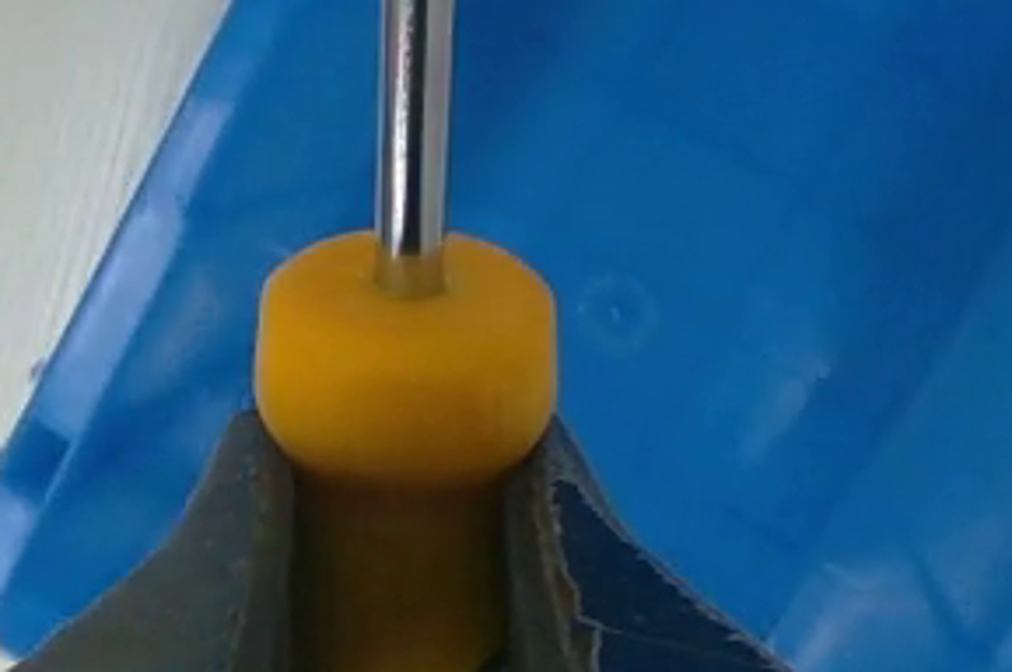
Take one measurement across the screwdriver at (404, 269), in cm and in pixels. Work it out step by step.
True size ≈ 2.1 cm
Endpoints: (278, 269), (530, 269)
Size in pixels = 530 - 278 = 252 px
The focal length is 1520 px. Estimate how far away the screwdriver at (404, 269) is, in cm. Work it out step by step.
Distance = focal length * true size / size in pixels = 1520 * 2.1 / 252 = 12.7 cm
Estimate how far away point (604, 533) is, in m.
0.11
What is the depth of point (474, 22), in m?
0.33
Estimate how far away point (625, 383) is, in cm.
33.0
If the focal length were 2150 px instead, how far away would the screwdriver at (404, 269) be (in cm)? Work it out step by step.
Distance = focal length * true size / size in pixels = 2150 * 2.1 / 252 = 17.9 cm
